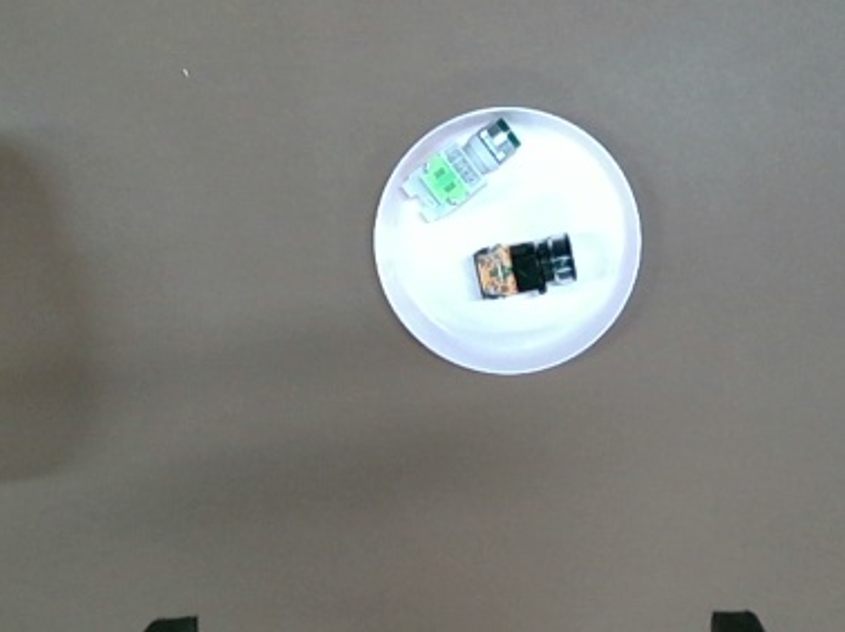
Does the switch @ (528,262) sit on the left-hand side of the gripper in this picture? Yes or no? no
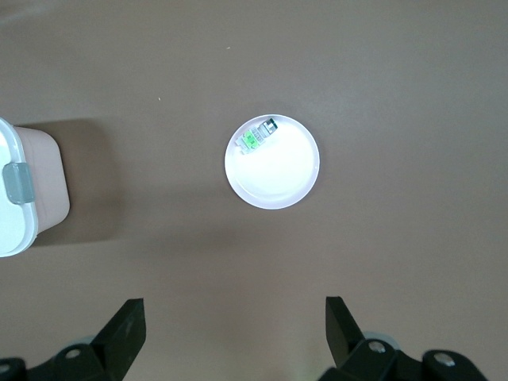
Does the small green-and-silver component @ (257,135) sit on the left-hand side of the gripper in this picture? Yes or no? no
